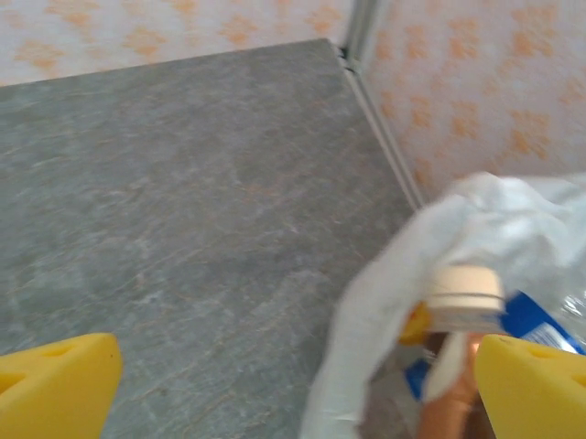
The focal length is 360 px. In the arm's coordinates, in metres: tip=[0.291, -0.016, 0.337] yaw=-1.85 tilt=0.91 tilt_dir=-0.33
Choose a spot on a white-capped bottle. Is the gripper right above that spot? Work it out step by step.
White-capped bottle: at (464, 298)
Spot straight below the gripper: (278, 380)
Error right in the picture ≈ 0.077 m
Error up in the picture ≈ 0.026 m
Picture right, in the arm's axes = (cos(yaw), sin(yaw)) = (cos(-1.85), sin(-1.85)) = (-0.276, -0.961)
Picture up, in the arm's axes = (-sin(yaw), cos(yaw)) = (0.961, -0.276)
Move = error right * picture right + error up * picture up = 0.077 * (-0.276, -0.961) + 0.026 * (0.961, -0.276) = (0.004, -0.081) m
New position = tip + move = (0.291, -0.016) + (0.004, -0.081) = (0.295, -0.097) m
Length of the move = sqrt(0.004^2 + (-0.081)^2) = 0.081 m
Lined up (within 0.02 m)? 0.081 >= 0.02, so no
